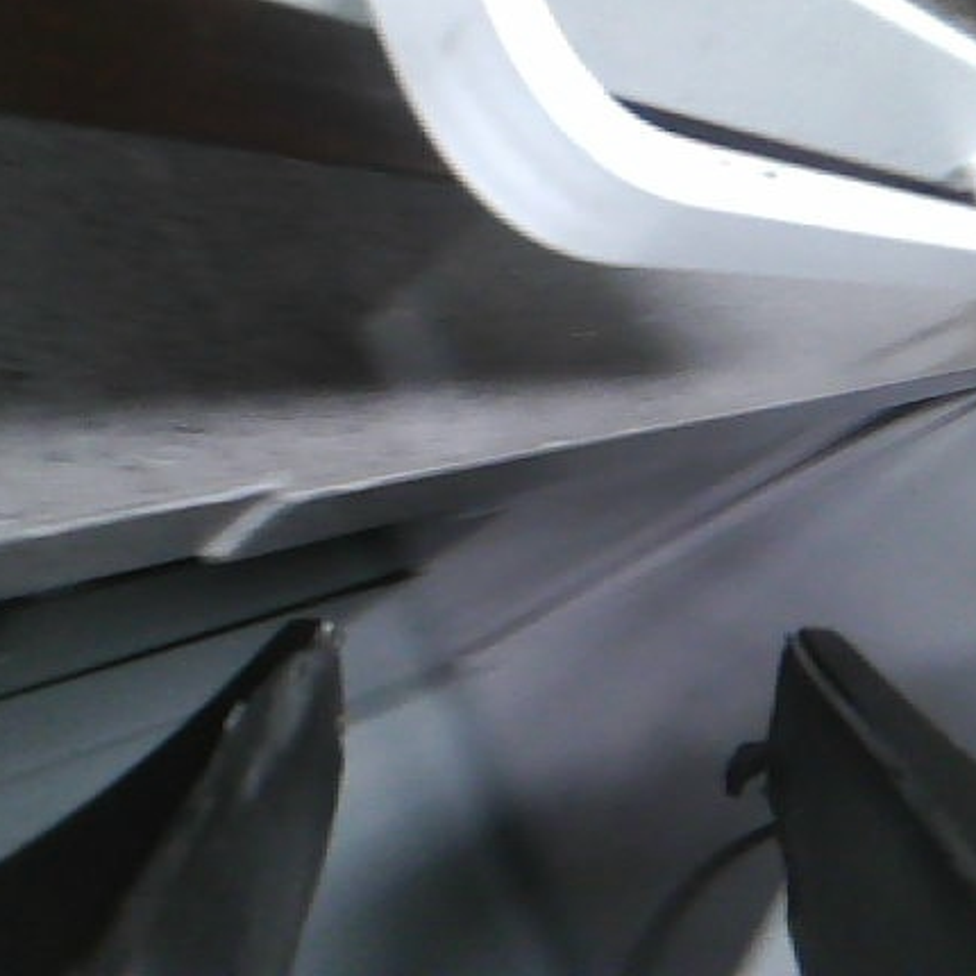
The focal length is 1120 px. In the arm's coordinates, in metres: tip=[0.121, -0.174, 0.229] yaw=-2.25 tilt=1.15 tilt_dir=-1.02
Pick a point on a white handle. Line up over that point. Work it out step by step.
White handle: at (604, 187)
Spot straight below the gripper: (107, 923)
Error right in the picture ≈ -0.027 m (measured parallel to the ground, though from here the point appears right of the landing spot)
Error up in the picture ≈ 0.030 m
Picture right, in the arm's axes = (cos(yaw), sin(yaw)) = (cos(-2.25), sin(-2.25)) = (-0.628, -0.778)
Picture up, in the arm's axes = (-sin(yaw), cos(yaw)) = (0.778, -0.628)
Move = error right · picture right + error up · picture up = -0.027 · (-0.628, -0.778) + 0.030 · (0.778, -0.628) = (0.040, 0.002) m
Target = tip + move = (0.121, -0.174) + (0.040, 0.002) = (0.161, -0.172) m
Length of the move = √(0.040² + 0.002²) = 0.040 m
Lined up before the move (within 0.02 m)? 0.040 ≥ 0.02, so no
